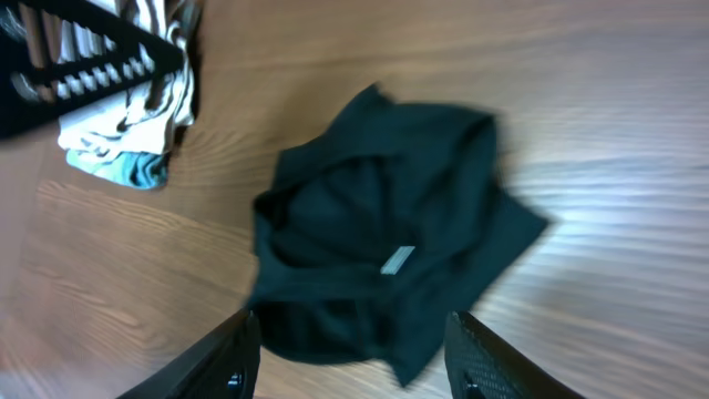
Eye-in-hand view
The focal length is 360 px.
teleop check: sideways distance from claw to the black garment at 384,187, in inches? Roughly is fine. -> right 1
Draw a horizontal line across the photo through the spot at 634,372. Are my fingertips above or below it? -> above
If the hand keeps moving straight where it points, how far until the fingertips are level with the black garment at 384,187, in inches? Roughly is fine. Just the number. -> 8
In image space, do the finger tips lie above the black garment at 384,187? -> no
